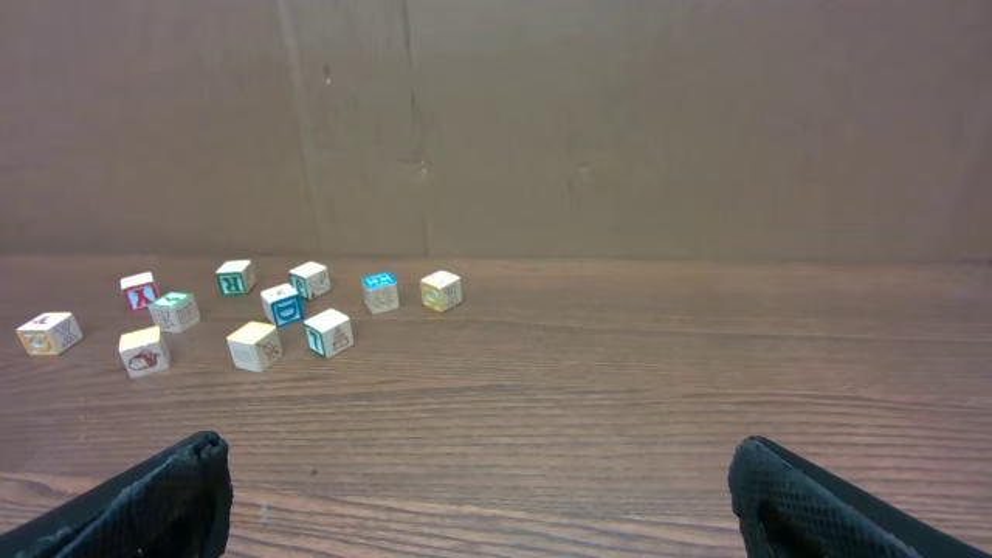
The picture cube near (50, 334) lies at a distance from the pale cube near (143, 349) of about 11.8 cm.
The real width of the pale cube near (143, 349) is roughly 3.5 cm.
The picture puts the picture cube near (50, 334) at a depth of 47.1 cm.
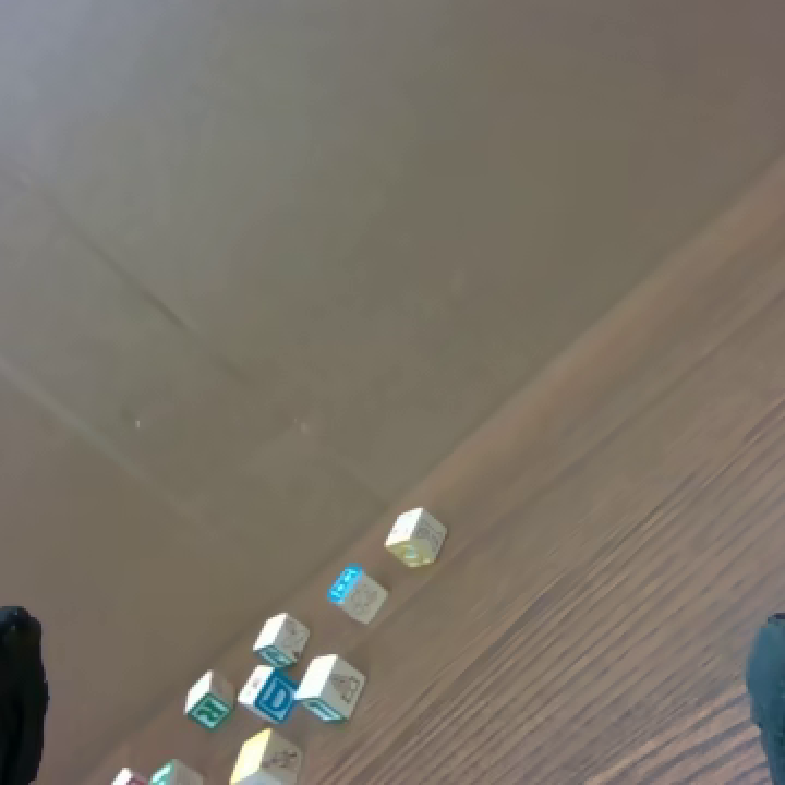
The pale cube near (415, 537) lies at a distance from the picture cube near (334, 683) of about 11.6 cm.
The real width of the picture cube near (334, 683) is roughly 3.8 cm.
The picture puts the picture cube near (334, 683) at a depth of 47.2 cm.
